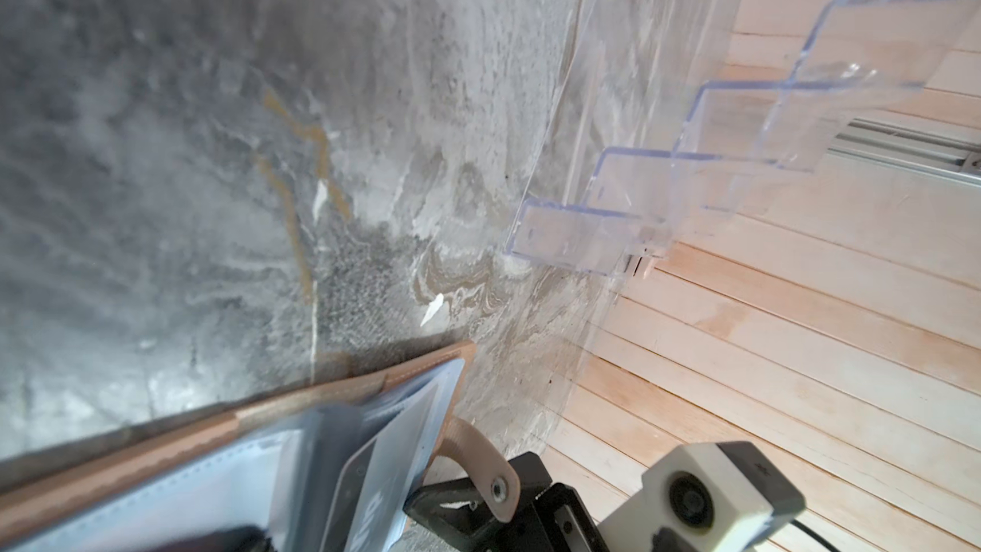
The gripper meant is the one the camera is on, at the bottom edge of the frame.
The side offset from the fingertips to the black VIP credit card near (363, 508) works out to 1.3 inches to the left.
The gripper's remaining advance to be level with the black VIP credit card near (363, 508) is 1.2 inches.
